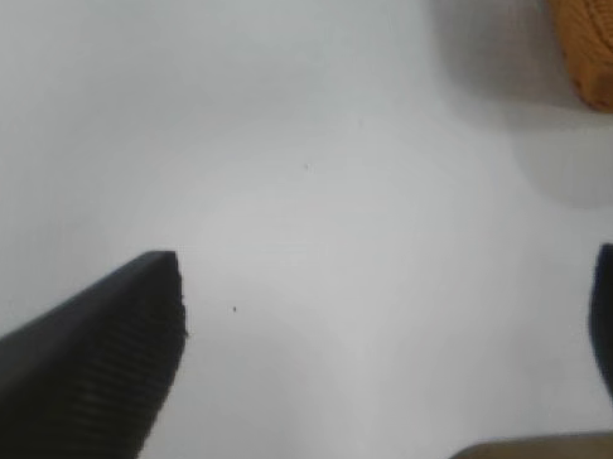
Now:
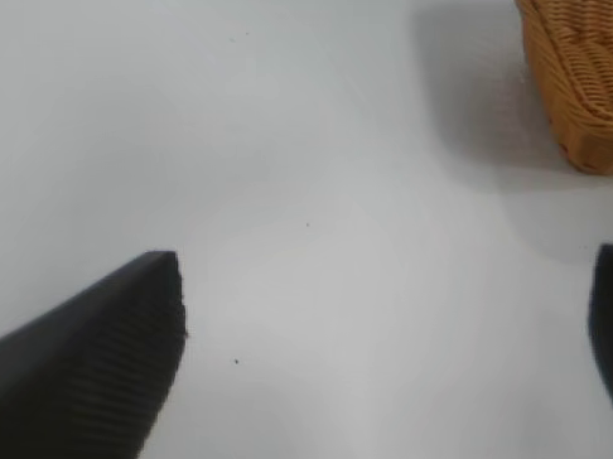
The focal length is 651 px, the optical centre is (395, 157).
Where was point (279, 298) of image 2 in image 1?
[274, 241]
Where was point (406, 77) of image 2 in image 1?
[410, 1]
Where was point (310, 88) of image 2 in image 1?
[306, 13]
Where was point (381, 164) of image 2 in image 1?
[382, 98]
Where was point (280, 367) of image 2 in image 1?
[276, 313]
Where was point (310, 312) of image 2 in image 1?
[307, 256]
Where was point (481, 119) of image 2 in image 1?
[489, 49]
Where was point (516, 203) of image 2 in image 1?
[524, 142]
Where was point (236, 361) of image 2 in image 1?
[234, 308]
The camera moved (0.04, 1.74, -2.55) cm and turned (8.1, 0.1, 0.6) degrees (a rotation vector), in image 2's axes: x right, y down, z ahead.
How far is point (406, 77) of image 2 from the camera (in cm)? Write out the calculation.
Match in image 1: (410, 1)
Lens distortion: small
Corrected for the turn = (410, 1) rotated by (-8.1, -0.1, -0.6) degrees = (407, 96)
Shift in y = 96 - 77 = 19 px
Pixels from centre = 96 - 157 = -61 px
Depth = (focal length * move down - pixels from centre * move ahead) / shift = (651 * 1.74 - (-61) * (-2.55)) / 19 = (1132.74 - 155.55) / 19 = 977.19 / 19 = 51.4 cm
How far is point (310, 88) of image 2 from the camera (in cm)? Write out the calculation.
Match in image 1: (306, 13)
Lens distortion: small
Corrected for the turn = (306, 13) rotated by (-8.1, -0.1, -0.6) degrees = (306, 108)
Shift in y = 108 - 88 = 20 px
Pixels from centre = 108 - 157 = -49 px
Depth = (focal length * move down - pixels from centre * move ahead) / shift = (651 * 1.74 - (-49) * (-2.55)) / 20 = (1132.74 - 124.95) / 20 = 1007.79 / 20 = 50.4 cm
